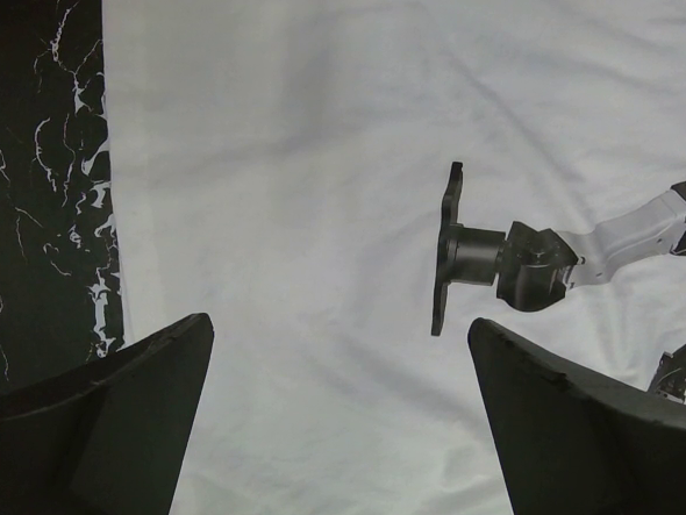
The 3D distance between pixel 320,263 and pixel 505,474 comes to 189 millimeters.
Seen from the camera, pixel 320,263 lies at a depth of 290 millimeters.
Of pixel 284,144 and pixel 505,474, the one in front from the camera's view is pixel 505,474.
